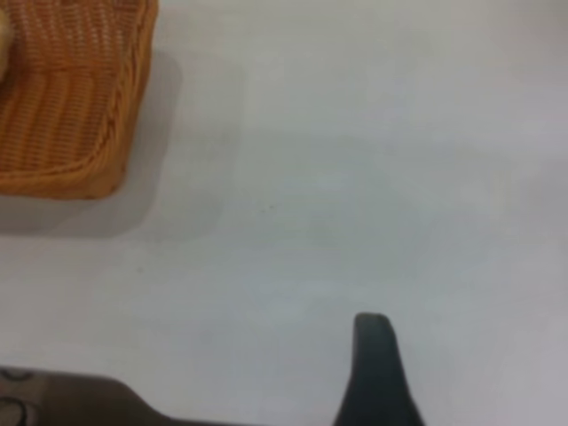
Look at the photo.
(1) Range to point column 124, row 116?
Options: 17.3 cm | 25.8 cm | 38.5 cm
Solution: 38.5 cm
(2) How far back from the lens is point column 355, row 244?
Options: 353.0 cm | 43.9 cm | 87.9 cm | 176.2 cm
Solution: 43.9 cm
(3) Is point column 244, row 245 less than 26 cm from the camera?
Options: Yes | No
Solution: No
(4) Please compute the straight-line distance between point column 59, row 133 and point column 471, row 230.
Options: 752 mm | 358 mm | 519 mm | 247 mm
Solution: 358 mm
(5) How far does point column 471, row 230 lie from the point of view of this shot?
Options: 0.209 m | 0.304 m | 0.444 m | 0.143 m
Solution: 0.444 m
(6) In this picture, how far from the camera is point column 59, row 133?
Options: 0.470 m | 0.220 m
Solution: 0.470 m
